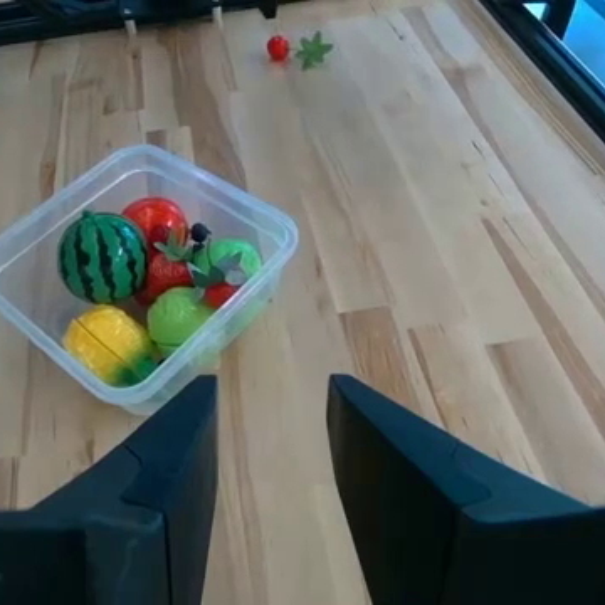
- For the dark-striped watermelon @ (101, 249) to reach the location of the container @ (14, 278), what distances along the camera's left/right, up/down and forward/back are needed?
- 7.2 centimeters to the left, 1.7 centimeters down, 3.4 centimeters forward
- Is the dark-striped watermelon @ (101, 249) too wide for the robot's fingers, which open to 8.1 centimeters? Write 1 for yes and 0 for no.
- 0
